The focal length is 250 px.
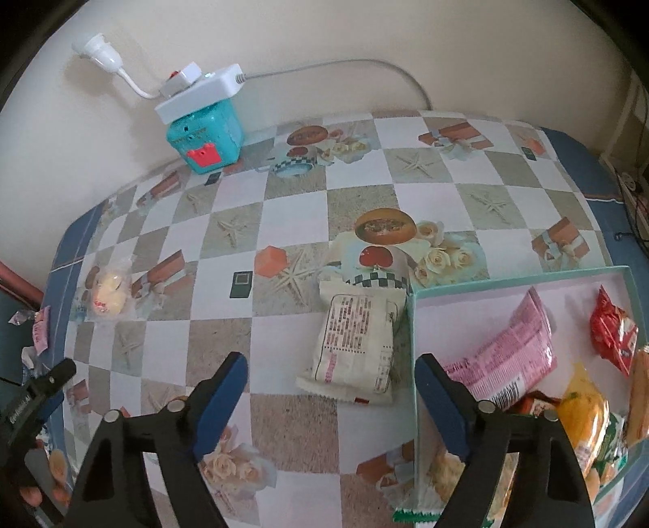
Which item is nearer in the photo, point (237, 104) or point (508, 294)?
point (508, 294)

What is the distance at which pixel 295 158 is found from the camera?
0.267 m

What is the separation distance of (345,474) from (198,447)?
0.130 meters

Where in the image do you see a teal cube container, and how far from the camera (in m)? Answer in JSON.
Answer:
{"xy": [204, 137], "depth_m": 0.232}

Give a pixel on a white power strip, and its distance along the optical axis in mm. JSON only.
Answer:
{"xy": [199, 94], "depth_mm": 186}

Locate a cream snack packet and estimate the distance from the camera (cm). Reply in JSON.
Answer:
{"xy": [357, 341], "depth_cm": 16.0}

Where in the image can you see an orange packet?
(584, 414)

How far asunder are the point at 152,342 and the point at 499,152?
0.461 m

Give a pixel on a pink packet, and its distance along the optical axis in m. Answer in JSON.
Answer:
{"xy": [511, 353], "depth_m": 0.117}

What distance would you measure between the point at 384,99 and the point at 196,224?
30.0 cm

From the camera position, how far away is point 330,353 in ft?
0.523

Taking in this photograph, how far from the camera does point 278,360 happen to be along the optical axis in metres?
0.181

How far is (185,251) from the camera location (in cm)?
23.9

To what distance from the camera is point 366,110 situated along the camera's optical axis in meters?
0.284

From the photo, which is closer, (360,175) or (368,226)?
(368,226)

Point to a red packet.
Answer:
(612,329)

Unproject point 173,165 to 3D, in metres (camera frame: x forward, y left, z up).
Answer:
(0.320, 0.258, 0.200)

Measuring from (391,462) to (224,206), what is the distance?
29.1cm

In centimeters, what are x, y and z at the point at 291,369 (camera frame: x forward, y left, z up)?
(17.7, 2.8, -6.2)

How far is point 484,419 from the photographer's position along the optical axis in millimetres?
61

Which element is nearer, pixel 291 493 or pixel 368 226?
pixel 291 493

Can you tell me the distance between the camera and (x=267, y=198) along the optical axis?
0.807 feet

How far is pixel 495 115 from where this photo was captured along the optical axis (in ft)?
0.869
